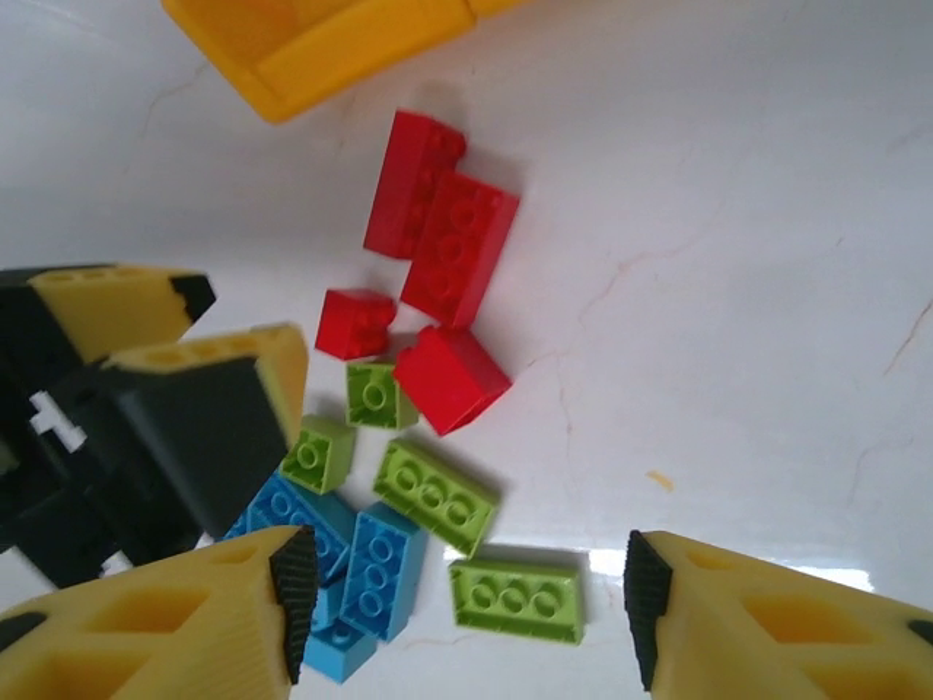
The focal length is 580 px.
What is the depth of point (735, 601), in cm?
6.8
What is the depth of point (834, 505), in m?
0.216
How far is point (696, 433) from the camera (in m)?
0.236
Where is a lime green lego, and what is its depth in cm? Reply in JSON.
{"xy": [429, 492], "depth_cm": 28.9}
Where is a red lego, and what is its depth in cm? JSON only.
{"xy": [426, 149], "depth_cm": 24.8}
